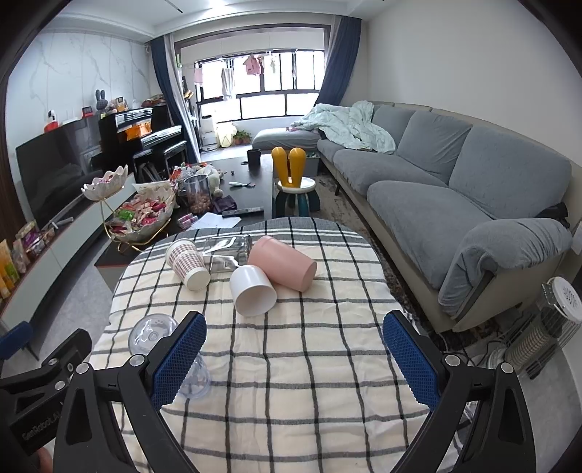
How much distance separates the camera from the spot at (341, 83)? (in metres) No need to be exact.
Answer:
It's about 2.56 metres away.
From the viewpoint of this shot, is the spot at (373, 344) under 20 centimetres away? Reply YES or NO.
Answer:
NO
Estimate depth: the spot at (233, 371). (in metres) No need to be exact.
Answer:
It's about 0.27 metres away.
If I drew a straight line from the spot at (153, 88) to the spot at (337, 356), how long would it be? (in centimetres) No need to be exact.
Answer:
It's about 407 centimetres.
